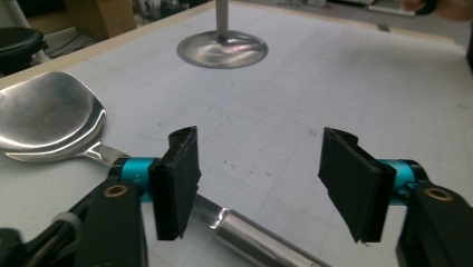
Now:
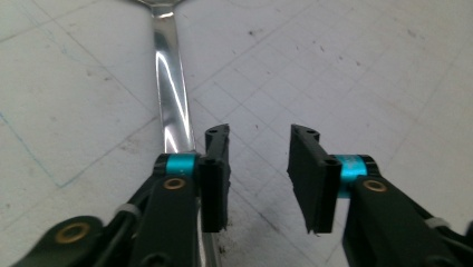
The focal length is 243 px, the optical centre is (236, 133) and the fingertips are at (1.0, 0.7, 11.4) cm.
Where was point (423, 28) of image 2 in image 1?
[321, 126]
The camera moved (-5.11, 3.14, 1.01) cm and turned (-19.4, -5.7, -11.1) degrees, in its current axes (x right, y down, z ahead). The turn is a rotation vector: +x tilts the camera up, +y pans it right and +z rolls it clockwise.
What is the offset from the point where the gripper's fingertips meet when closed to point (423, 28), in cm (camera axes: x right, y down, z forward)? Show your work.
Match in image 1: (321, 126)
Lens distortion: small
Without the rotation = (321, 126) rotated by (19.4, 5.7, 11.1) degrees = (364, 59)
Shift in x = 364 - 423 = -59 px
Pixels from centre = 364 - 236 = 128 px
Depth = (focal length * move right - pixels from centre * move ahead) / shift = (243 * (-5.11) - 128 * 1.01) / (-59) = (-1241.73 - 129.28) / (-59) = -1371.01 / (-59) = 23.2 cm
Right of the camera: about 18.0 cm
Down from the camera: about -10.2 cm
From the fingertips = (right, down, depth) - fingertips = (18.0, -10.2, 23.2) - (1.0, 0.7, 11.4) = (17.0, -10.9, 11.8) cm
Between the fingers? no
